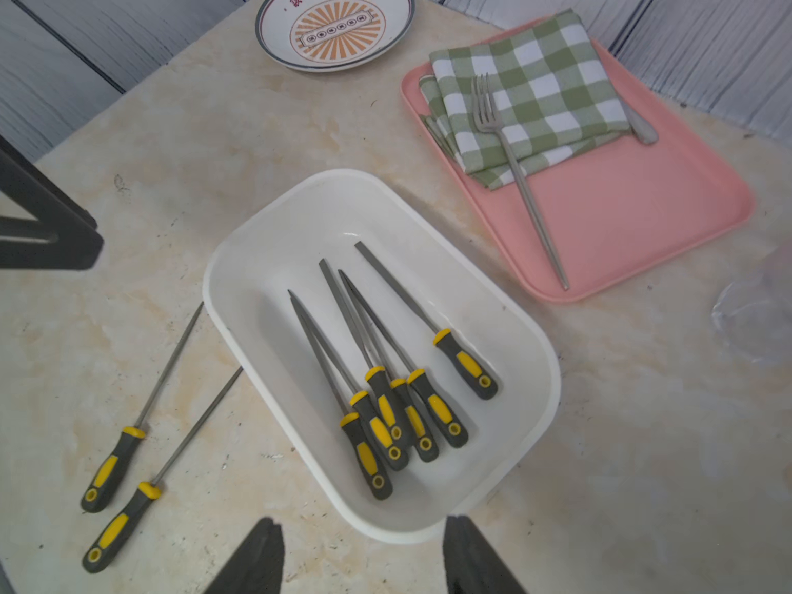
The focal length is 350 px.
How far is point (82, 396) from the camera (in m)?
0.304
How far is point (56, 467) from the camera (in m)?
0.284
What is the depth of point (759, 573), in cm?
21.5
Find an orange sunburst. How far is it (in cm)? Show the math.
Position in the image: (342, 26)
Opposite edges: (291, 31), (383, 31)
Span in pixels = 383 − 291 = 92 px
Physical span ≈ 12.3 cm
Depth = focal length × physical span / span in pixels = 350 × 12.3 / 92 = 46.8 cm
